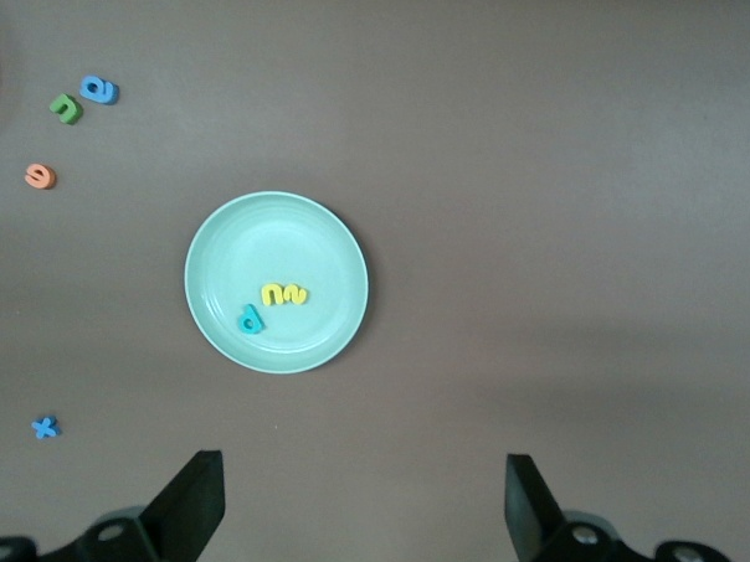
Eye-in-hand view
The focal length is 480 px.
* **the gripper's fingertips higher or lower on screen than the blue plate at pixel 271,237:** lower
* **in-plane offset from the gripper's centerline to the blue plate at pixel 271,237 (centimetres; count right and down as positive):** -12.7, -7.4
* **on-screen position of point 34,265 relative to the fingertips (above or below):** above
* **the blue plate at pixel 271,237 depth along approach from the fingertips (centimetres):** 37.4
